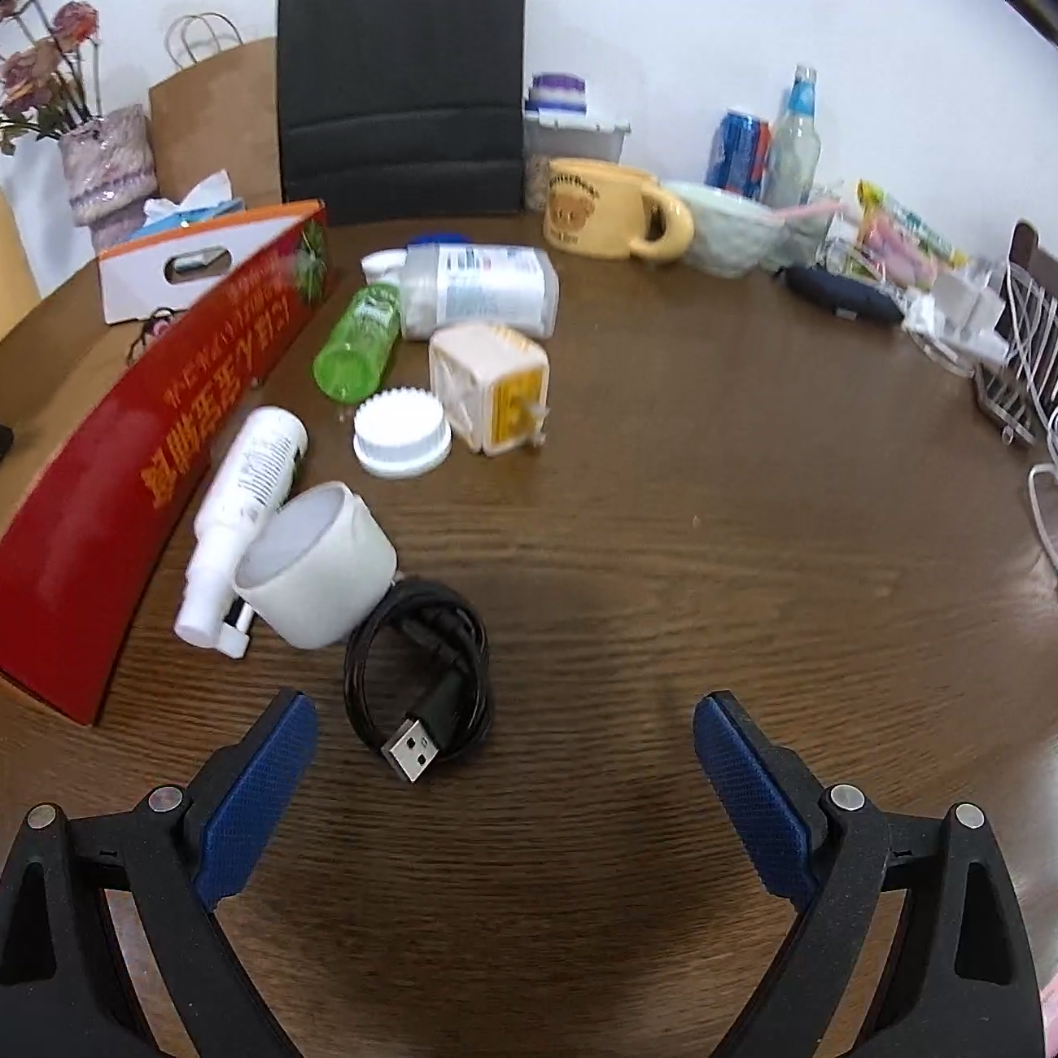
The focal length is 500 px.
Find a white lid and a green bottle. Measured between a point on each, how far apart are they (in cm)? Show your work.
White lid: pixel (402, 430), depth ≈ 18.7 cm
Green bottle: pixel (358, 347), depth ≈ 20.5 cm
Gap across the image ≈ 5.2 cm
Depth gap = 20.5 - 18.7 = 1.8 cm
Straight-line distance = sqrt(gap across the image^2 + depth gap^2) = sqrt(5.2^2 + 1.8^2) = 5.5 cm
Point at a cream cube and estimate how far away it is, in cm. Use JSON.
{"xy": [492, 386], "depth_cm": 17.3}
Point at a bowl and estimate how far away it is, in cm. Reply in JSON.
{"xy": [728, 228], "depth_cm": 31.5}
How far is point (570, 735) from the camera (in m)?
0.133
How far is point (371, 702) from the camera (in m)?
0.137
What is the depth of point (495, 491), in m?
0.189
